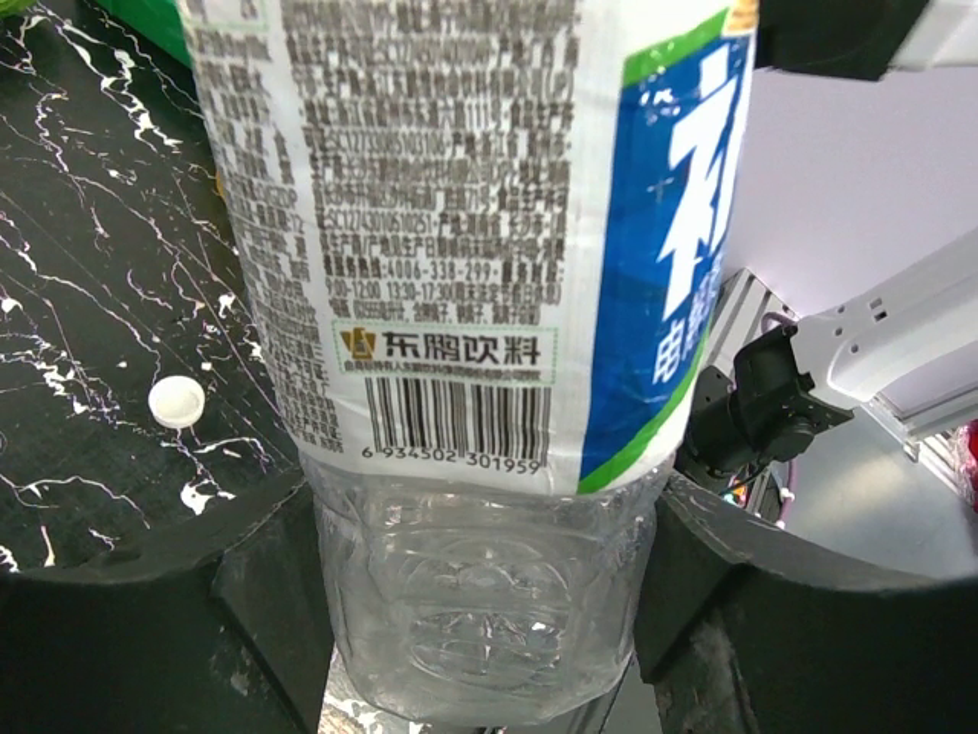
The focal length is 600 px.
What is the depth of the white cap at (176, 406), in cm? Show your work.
Real size ~ 3.5 cm
Opposite edges: (176, 376), (176, 428)
Size in pixels = 428 - 376 = 52 px
Depth = focal length * real size / size in pixels = 600 * 3.5 / 52 = 40.4 cm
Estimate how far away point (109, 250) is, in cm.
40.9
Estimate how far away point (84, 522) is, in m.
0.327
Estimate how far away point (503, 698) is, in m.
0.116
